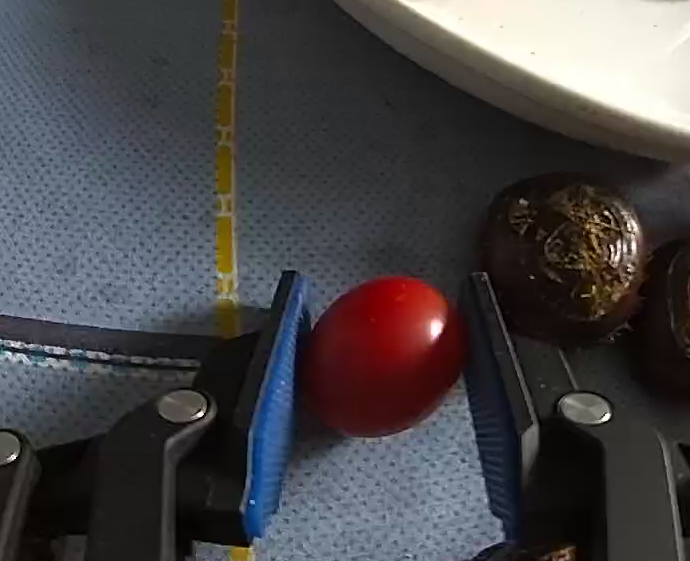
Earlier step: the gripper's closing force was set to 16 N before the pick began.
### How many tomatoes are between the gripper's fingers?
There is one tomato between the fingers.

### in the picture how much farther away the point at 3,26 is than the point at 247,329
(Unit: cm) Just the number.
2.3

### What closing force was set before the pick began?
16 N

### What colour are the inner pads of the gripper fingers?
Blue

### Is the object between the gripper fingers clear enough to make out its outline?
Yes, its outline is clear against the surface behind it.

